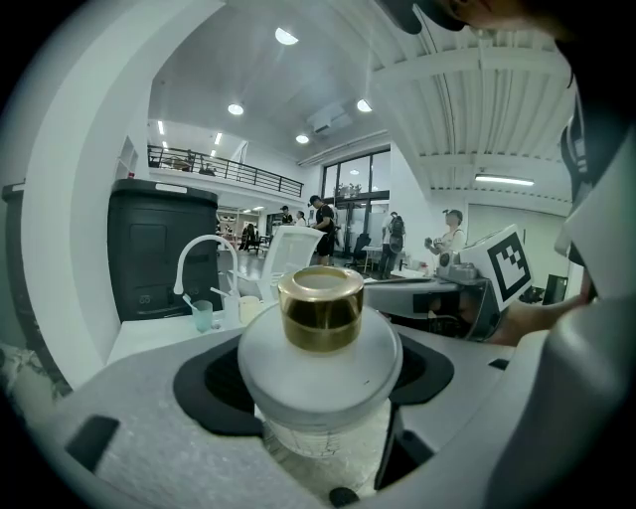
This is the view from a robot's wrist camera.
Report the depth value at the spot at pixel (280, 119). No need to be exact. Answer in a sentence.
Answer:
Measured from the camera, the spot at pixel (280, 119) is 4.3 m away.
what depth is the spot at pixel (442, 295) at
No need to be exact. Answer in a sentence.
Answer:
The depth at the spot at pixel (442, 295) is 0.1 m.
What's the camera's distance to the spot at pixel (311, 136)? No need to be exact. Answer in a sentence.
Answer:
The spot at pixel (311, 136) sits 5.4 m from the camera.
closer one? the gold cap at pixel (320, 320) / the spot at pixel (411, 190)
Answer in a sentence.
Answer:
Of the spot at pixel (411, 190) and the gold cap at pixel (320, 320), the one nearer the lens is the gold cap at pixel (320, 320).
